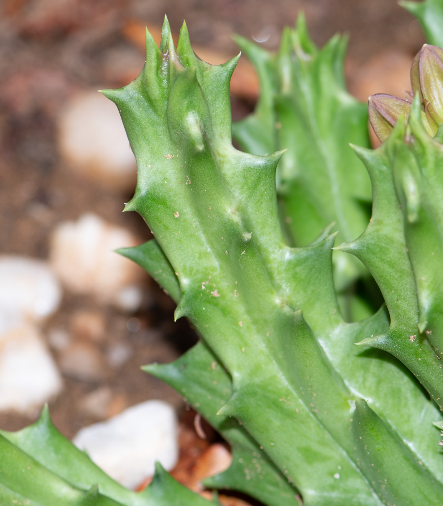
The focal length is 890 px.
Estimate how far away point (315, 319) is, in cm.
12.3
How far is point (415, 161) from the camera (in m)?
0.10
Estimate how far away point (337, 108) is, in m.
0.15
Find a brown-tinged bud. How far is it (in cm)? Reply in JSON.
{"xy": [386, 113], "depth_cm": 11.3}
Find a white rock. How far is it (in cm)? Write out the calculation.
Position in the image: (133, 441)
Opposite edges: (89, 455), (176, 429)
Apparent size = √((176 - 89)² + (455 - 429)²) = 91 px
True size ≈ 1.8 cm
Depth = focal length · true size / apparent size = 890 · 1.8 / 91 = 17.6 cm
